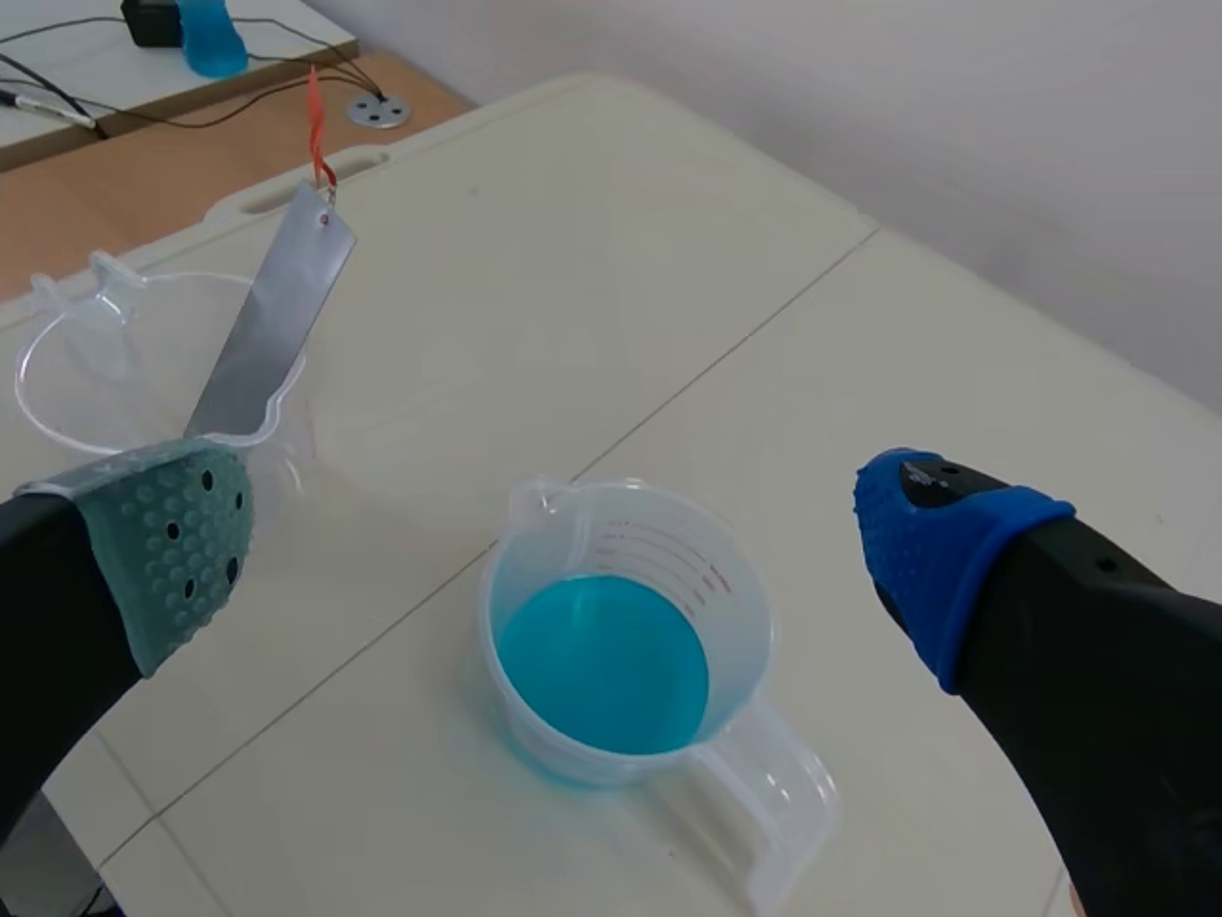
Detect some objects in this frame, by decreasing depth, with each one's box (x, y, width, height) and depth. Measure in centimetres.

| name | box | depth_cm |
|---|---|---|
| measuring cup | [15, 252, 298, 273] | 28.6 |
| measuring cup | [479, 480, 359, 433] | 26.3 |
| blue plastic object | [853, 449, 222, 244] | 9.5 |

